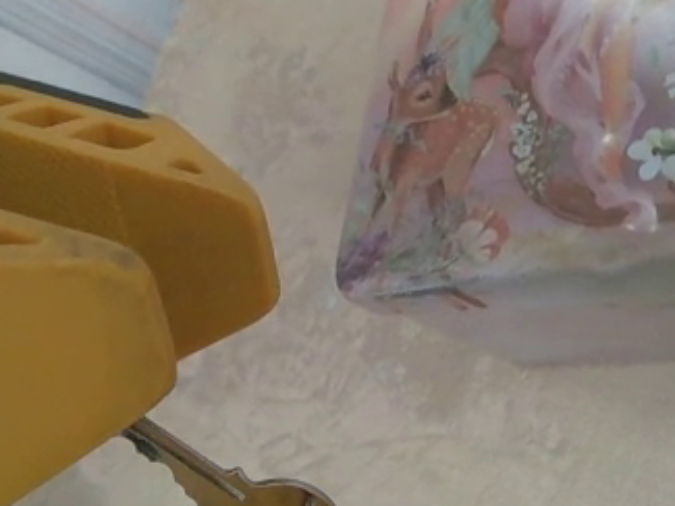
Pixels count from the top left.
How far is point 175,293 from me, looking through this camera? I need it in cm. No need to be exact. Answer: Somewhere near 11 centimetres.
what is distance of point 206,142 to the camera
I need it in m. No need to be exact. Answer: That's 0.56 metres.
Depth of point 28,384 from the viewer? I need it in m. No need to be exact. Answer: The camera is 0.07 metres from point 28,384.
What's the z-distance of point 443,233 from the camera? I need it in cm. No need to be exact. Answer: 24 centimetres.
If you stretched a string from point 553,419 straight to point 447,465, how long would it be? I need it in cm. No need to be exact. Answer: It comes to 5 centimetres.
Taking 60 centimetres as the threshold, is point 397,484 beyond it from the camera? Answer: no
